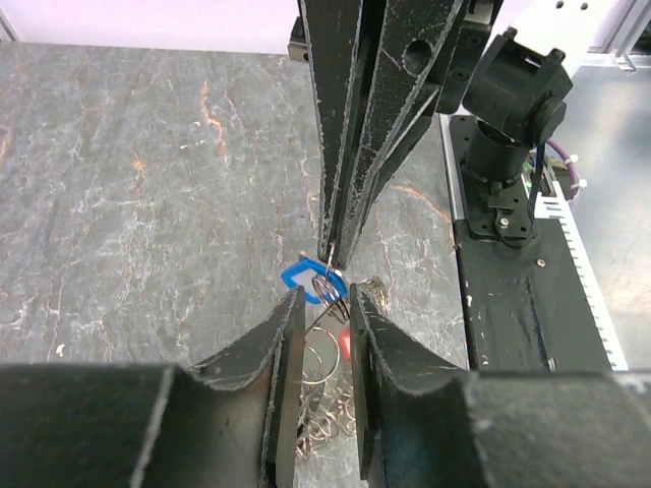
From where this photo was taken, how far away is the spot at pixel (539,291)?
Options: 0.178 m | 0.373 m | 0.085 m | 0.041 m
0.373 m

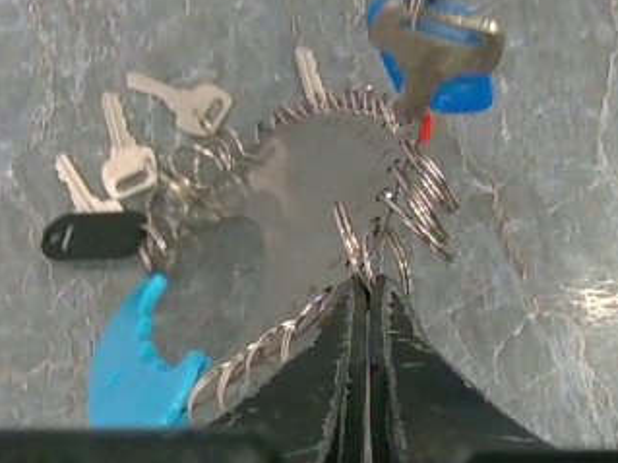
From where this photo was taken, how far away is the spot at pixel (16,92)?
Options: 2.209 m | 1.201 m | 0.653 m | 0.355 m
0.355 m

